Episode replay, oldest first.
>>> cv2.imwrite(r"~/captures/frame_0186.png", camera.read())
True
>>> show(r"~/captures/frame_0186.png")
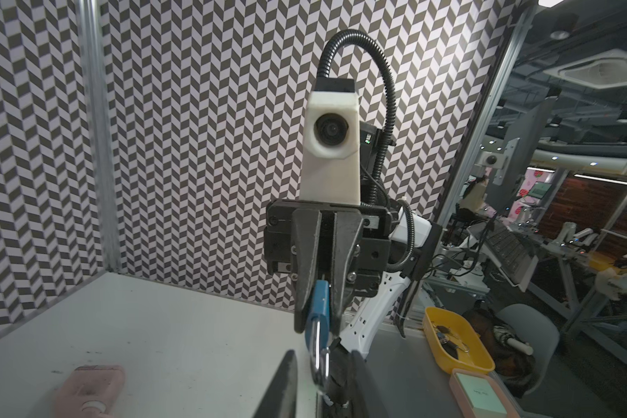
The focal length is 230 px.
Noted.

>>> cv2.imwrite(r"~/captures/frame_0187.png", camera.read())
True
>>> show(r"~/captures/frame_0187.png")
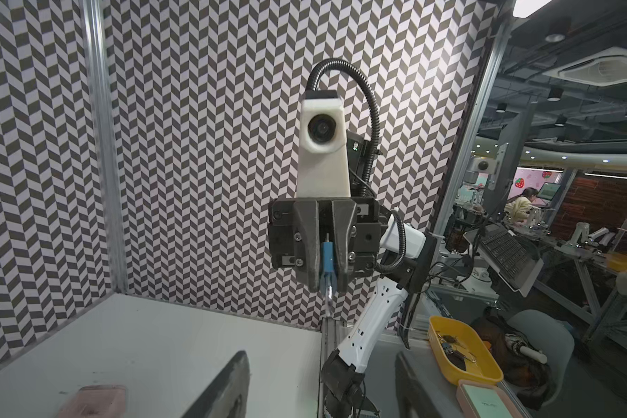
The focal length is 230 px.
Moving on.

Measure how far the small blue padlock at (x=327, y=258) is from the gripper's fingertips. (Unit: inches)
About 2.2 inches
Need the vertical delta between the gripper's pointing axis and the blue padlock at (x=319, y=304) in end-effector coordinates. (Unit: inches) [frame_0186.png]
Up: 0.4 inches
